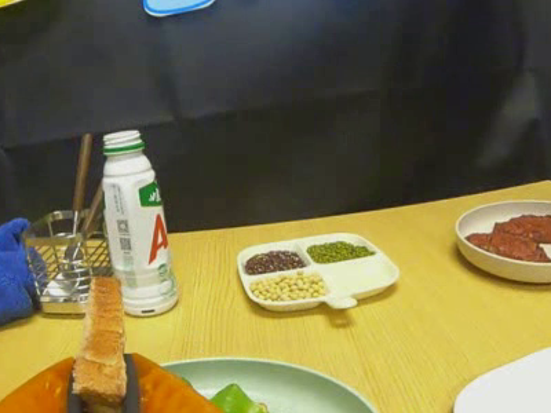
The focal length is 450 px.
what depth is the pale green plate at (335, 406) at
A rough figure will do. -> Approx. 10 inches.
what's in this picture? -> A gripper holds a piece of toasted bread over a light wood table with a white bottle, a wire basket of utensils, a divided tray of beans and some dishes.
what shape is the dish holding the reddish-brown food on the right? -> Round and shallow
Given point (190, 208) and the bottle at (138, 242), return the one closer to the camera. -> The bottle at (138, 242).
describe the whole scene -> A light wood table stands against a black backdrop, with a blue cloth, a wire utensil basket and a white bottle on the left. A divided tray of dark red, green and pale beans sits in the middle, and a bowl of reddish-brown food is on the right. In the foreground an orange and black gripper holds a strip of toasted bread next to a pale green plate with something green on it, and part of a white item shows at the lower right.
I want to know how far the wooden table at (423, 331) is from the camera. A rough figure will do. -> Approx. 14 inches.
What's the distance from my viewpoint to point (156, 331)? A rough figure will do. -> Approx. 16 inches.
